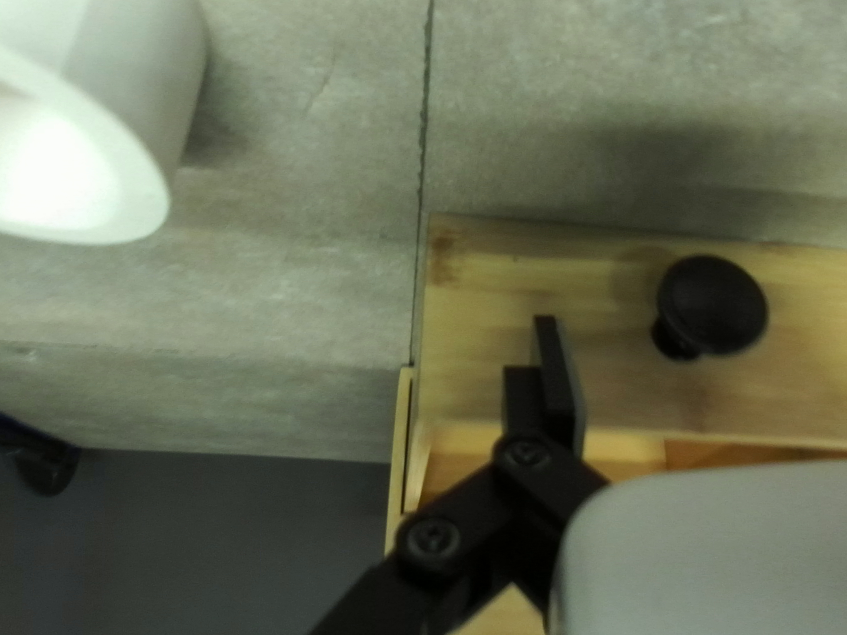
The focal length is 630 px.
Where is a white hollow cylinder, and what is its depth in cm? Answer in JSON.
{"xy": [147, 76], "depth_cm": 11.2}
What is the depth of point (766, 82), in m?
0.14
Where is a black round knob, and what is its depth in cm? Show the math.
Position in the image: (713, 305)
Edge pixels: (656, 308), (767, 308)
Span in the image = 767 − 656 = 111 px
Physical span ≈ 2.9 cm
Distance = focal length × physical span ÷ span in the image = 630 × 2.9 ÷ 111 = 16.5 cm
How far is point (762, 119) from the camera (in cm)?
15.5
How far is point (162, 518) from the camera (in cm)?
60.9
